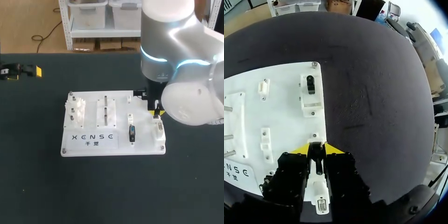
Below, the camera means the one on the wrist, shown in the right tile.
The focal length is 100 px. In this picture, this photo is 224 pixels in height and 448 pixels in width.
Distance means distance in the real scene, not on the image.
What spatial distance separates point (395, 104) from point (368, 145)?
0.11 m

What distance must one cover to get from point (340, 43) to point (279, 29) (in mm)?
158

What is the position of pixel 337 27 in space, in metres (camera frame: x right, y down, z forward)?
(0.014, -0.212, 0.183)

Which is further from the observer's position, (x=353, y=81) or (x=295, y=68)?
(x=353, y=81)

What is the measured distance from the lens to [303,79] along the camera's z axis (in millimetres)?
123

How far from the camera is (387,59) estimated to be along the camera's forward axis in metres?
0.20

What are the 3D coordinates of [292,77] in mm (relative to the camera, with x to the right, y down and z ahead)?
(-68, -55, 139)

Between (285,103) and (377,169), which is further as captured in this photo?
(377,169)

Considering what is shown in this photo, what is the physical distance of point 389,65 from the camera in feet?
0.66

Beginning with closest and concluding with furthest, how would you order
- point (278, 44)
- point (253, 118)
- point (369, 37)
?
point (253, 118) → point (278, 44) → point (369, 37)

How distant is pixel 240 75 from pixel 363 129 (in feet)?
0.84

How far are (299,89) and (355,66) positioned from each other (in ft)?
0.38

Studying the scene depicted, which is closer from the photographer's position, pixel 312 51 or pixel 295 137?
pixel 295 137

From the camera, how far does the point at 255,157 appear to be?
0.362ft

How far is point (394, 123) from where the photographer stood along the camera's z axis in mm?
185

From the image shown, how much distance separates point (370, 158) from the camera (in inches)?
6.45

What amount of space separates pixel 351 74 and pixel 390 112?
113 millimetres

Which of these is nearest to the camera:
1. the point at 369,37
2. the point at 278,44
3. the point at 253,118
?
the point at 253,118

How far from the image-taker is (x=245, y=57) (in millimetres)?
124

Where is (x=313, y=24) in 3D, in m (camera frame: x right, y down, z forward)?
(-0.046, -0.219, 0.169)

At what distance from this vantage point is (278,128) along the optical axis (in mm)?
127

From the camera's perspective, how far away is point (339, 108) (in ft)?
0.52

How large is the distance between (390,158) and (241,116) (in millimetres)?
299
